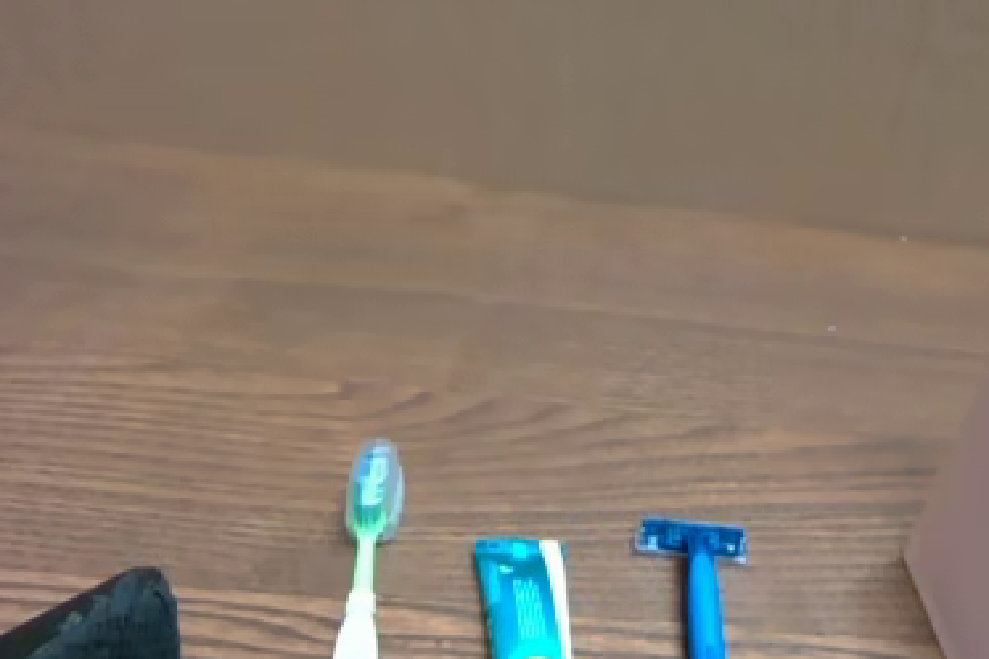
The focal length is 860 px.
sideways alignment to the toothpaste tube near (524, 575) - 2.8 cm to the left
the toothpaste tube depth along approach from the jaw tips - 15.7 cm
